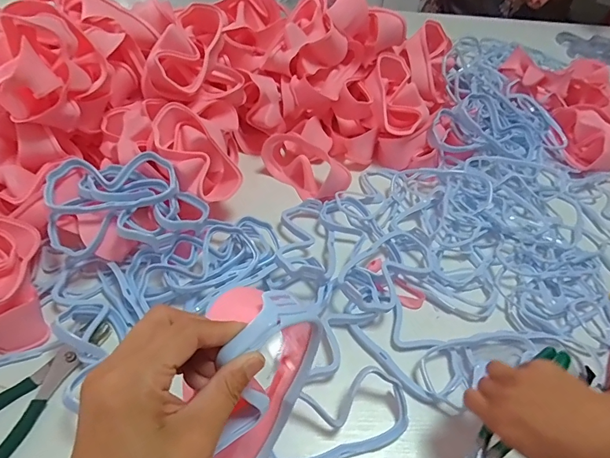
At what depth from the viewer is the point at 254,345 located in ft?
0.76

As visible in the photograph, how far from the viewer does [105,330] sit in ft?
1.54

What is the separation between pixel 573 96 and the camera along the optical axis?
805 mm

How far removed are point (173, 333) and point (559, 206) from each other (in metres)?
0.67

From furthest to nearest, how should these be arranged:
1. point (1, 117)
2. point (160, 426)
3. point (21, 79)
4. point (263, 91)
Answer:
point (263, 91) → point (1, 117) → point (21, 79) → point (160, 426)

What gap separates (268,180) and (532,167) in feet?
1.45

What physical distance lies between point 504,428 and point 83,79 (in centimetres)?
60.6

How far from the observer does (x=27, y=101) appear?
19.21 inches

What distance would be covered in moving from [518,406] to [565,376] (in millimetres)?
45

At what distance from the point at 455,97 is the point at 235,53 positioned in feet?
1.30

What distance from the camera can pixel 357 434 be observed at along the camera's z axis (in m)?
0.42

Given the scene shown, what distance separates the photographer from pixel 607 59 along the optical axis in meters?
1.02

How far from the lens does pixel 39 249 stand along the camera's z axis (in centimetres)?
52.1

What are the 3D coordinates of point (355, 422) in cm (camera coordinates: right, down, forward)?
(5.3, 20.6, 42.7)

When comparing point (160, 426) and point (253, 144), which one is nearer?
point (160, 426)

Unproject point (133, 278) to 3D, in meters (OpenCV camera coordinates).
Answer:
(-0.213, 0.061, 0.499)

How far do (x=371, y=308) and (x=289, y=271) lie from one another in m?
0.11

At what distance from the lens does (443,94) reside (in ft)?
2.41

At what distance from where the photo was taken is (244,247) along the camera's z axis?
53.8cm

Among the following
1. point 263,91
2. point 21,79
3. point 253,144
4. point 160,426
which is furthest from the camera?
point 253,144

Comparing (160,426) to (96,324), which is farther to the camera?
(96,324)

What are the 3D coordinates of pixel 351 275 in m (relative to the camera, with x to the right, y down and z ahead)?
(0.060, 0.060, 0.521)

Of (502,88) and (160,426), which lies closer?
(160,426)
